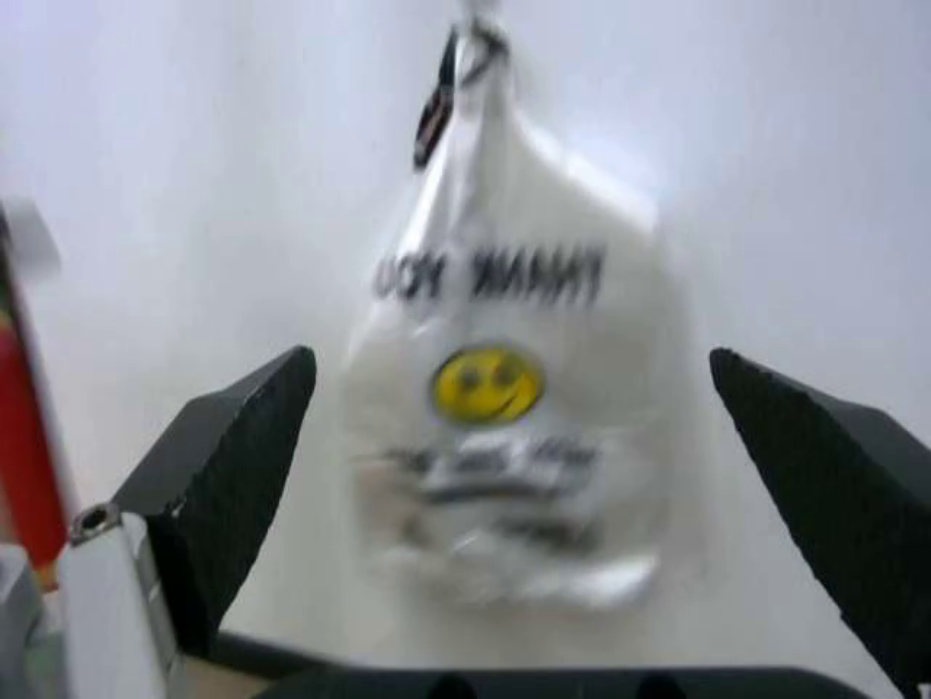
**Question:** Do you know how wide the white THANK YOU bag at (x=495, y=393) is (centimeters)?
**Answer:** 28.1 cm

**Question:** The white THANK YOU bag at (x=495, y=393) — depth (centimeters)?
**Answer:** 47.9 cm

